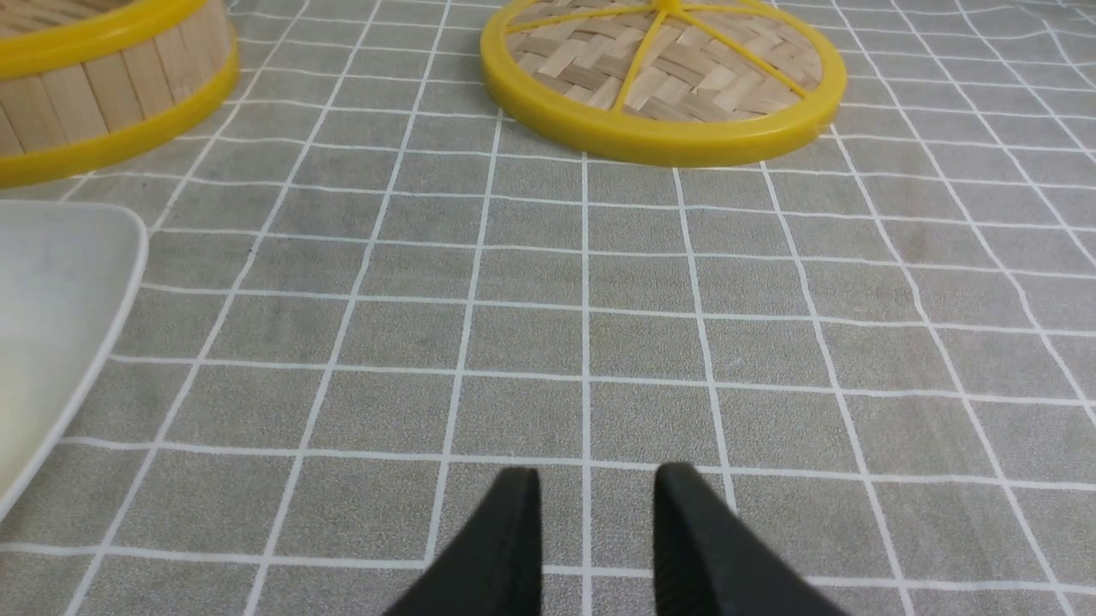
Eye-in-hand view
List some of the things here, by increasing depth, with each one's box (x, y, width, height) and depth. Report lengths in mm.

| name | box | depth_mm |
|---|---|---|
| white bowl | [0, 200, 147, 319] | 309 |
| yellow bamboo steamer basket | [0, 0, 238, 187] | 360 |
| yellow bamboo steamer basket | [480, 0, 367, 167] | 435 |

